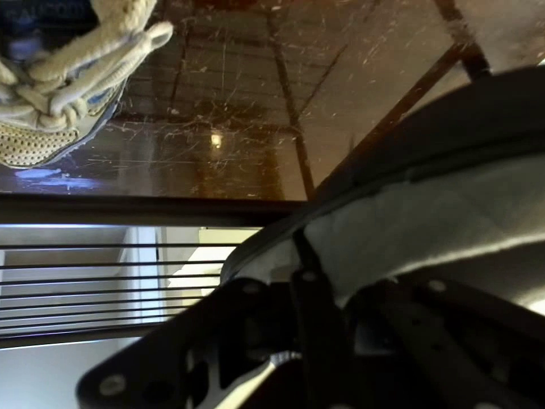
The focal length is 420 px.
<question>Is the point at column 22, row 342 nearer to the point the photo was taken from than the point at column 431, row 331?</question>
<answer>no</answer>
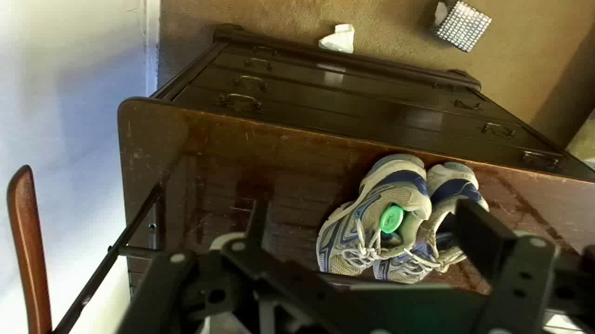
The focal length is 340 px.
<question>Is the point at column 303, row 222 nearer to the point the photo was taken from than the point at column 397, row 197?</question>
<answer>no</answer>
